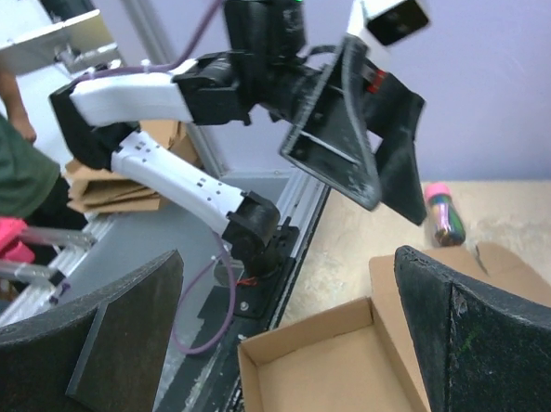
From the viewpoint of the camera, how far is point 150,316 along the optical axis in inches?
4.53

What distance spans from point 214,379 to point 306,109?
1.391 ft

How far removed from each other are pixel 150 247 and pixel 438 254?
57.7 centimetres

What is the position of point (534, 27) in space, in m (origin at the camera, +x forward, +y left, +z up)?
(0.504, -0.370, 0.255)

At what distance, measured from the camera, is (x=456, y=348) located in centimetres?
9.1

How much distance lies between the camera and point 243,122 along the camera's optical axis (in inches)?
15.45

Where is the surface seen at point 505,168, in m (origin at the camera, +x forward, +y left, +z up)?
(0.653, -0.425, 0.070)

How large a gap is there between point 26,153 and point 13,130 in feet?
0.236

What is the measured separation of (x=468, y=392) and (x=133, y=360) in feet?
0.290

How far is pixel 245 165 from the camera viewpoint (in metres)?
0.907

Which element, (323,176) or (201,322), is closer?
(323,176)

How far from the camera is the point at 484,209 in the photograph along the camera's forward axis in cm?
60.4

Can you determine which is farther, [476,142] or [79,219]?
[79,219]

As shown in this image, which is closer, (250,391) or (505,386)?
(505,386)

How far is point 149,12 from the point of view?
0.695m

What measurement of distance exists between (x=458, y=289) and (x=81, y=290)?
82.1 cm

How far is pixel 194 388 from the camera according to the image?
1.698 feet

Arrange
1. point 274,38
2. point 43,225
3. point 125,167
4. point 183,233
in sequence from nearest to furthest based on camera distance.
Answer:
1. point 274,38
2. point 125,167
3. point 183,233
4. point 43,225

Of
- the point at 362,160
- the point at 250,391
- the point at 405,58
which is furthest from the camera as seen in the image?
the point at 405,58

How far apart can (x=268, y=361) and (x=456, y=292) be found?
47.3 cm

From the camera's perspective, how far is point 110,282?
0.752 metres

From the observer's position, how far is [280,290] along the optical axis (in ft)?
1.981

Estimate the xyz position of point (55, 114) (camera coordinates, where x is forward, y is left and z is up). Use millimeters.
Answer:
(489, 291, 121)
